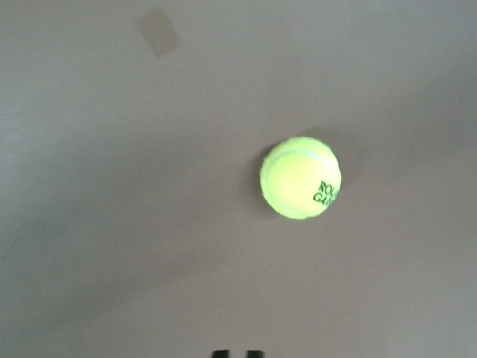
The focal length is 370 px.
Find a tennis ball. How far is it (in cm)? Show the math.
Position in the image: (300, 172)
Edge pixels: (290, 138), (309, 216)
Size in pixels = sqrt((309 - 290)^2 + (216 - 138)^2) = 80 px
Real size ≈ 6.8 cm
Depth = focal length * real size / size in pixels = 370 * 6.8 / 80 = 31.4 cm
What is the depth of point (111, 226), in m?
0.339
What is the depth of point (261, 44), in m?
0.290
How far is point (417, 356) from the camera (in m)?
0.458
